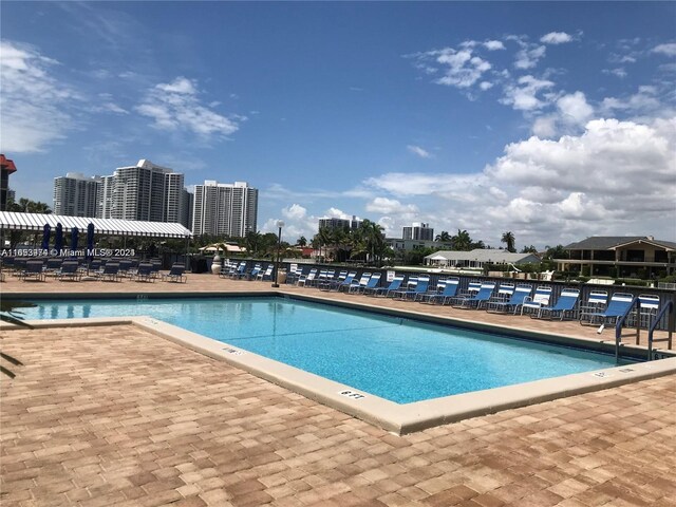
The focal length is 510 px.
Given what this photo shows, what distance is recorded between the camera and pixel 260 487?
112 inches

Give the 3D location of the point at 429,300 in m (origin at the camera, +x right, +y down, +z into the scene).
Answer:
(2.82, 1.45, 15.61)

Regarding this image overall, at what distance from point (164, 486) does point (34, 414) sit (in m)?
1.80

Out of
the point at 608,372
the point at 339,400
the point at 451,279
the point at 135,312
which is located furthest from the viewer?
the point at 451,279

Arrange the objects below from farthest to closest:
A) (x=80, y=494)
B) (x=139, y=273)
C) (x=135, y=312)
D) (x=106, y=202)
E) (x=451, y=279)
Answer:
(x=106, y=202) → (x=139, y=273) → (x=451, y=279) → (x=135, y=312) → (x=80, y=494)

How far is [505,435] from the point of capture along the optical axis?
12.6 feet

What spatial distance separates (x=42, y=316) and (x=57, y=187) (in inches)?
2996

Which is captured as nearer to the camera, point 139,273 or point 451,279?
point 451,279

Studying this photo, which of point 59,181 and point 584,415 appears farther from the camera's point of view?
point 59,181

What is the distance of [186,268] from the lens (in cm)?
2520

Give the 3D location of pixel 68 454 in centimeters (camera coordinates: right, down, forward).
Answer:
(-173, 129, 324)

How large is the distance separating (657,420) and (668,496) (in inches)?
66.1

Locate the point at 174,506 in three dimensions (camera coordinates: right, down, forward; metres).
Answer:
(-0.84, 1.31, 2.61)

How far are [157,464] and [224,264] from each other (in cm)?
2164

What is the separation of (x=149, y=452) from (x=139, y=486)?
49 centimetres

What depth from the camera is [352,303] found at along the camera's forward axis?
549 inches

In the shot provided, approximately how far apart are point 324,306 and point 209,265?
1300 centimetres

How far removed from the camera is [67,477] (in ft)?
9.57

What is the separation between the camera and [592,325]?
11.0 m

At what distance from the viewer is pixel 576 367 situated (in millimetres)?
8117

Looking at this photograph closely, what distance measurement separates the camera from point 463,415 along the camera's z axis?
4.16 metres

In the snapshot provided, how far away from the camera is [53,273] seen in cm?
1988

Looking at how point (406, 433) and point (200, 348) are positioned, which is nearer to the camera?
point (406, 433)
